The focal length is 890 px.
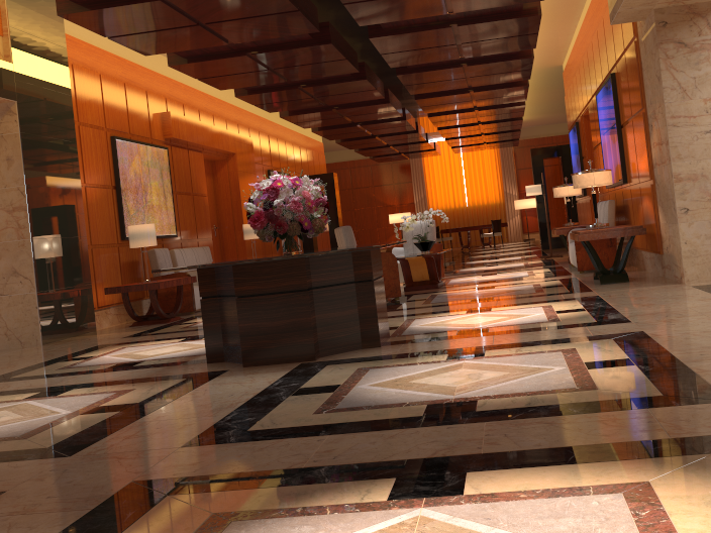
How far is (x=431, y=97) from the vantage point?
55.0 ft

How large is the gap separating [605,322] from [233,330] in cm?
270

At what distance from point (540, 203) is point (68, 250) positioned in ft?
44.0

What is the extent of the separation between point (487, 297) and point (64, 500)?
23.0 feet

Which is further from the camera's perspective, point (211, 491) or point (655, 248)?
point (655, 248)

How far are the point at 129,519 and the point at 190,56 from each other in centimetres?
939

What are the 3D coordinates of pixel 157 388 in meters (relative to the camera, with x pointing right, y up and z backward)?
(-1.26, -0.77, -5.80)

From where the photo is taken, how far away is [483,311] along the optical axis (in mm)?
8303

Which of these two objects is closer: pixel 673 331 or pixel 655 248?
pixel 673 331

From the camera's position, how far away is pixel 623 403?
3.74 m

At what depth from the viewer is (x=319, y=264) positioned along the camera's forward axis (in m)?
6.38

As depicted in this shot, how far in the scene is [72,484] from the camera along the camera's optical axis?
138 inches

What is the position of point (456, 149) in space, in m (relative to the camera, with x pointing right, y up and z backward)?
(3.31, 3.80, -28.86)

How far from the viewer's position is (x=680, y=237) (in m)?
8.67

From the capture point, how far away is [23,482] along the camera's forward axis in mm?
3642

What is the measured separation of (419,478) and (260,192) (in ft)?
13.4

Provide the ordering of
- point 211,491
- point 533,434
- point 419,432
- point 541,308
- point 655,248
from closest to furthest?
point 211,491 → point 533,434 → point 419,432 → point 541,308 → point 655,248

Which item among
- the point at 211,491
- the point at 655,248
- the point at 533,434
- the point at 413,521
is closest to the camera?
the point at 413,521

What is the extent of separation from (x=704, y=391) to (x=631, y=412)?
0.45m

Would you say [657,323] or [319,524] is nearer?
[319,524]

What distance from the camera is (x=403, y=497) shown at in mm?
2805

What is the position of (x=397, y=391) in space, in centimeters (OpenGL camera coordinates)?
(22, -64, -467)

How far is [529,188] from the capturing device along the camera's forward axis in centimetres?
1694
